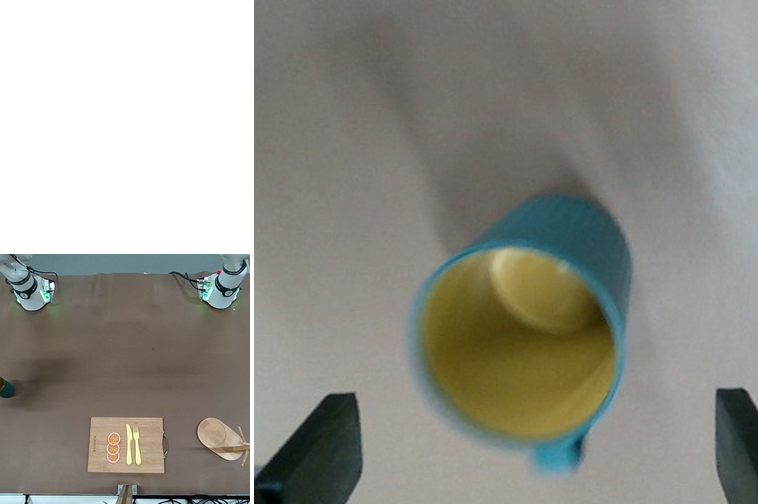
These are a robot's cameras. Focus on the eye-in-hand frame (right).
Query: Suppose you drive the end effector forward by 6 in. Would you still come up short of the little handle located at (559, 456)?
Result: no
